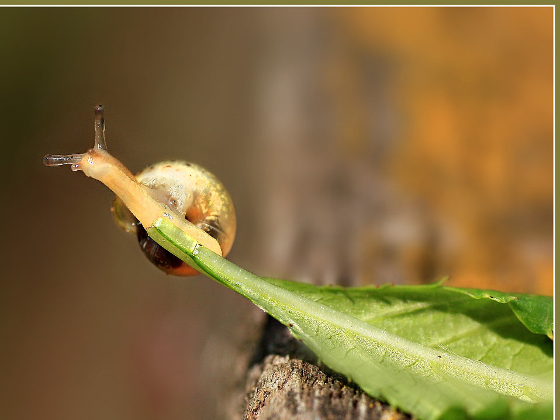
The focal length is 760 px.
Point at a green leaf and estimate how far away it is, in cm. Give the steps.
Location: (409, 346)
Endpoints: (148, 231), (549, 402)
Size in the image = sqrt((549 - 148)^2 + (402 - 231)^2) = 436 px
Real size ≈ 3.0 cm
Distance from the camera = focal length * real size / size in the image = 760 * 3.0 / 436 = 5.2 cm
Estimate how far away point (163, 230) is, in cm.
5.6
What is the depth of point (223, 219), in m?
0.06
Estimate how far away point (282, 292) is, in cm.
5.3
